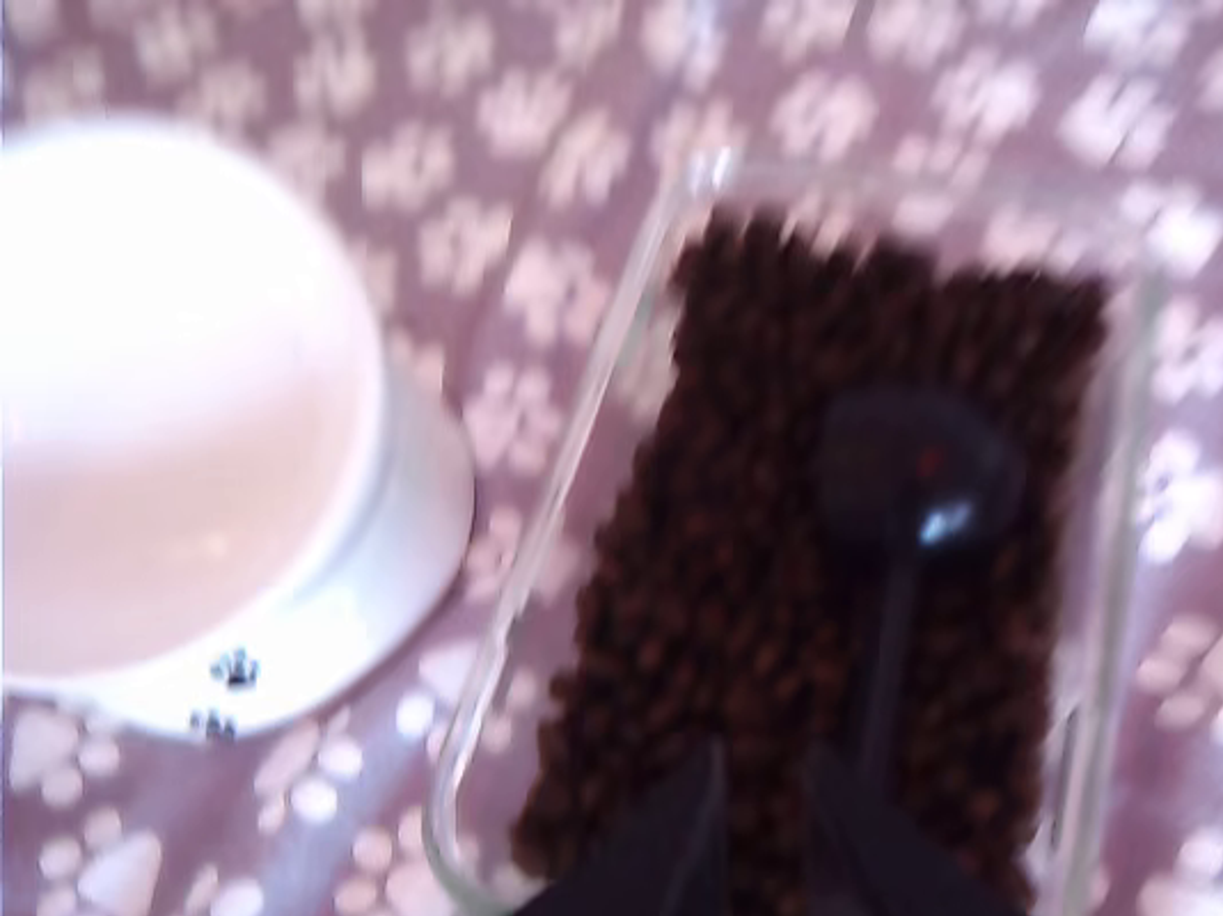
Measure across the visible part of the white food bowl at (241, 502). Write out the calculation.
Actual size ≈ 13.9 cm
Edges: (233, 151), (239, 732)
Size in the image = sqrt((239 - 233)^2 + (732 - 151)^2) = 581 px
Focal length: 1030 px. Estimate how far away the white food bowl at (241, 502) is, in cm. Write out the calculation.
Depth = focal length * actual size / size in the image = 1030 * 13.9 / 581 = 24.6 cm
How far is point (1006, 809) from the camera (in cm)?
19.2
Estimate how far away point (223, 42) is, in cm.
38.5
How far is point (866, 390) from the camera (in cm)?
23.9
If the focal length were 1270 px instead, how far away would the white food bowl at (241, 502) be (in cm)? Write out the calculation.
Depth = focal length * actual size / size in the image = 1270 * 13.9 / 581 = 30.4 cm
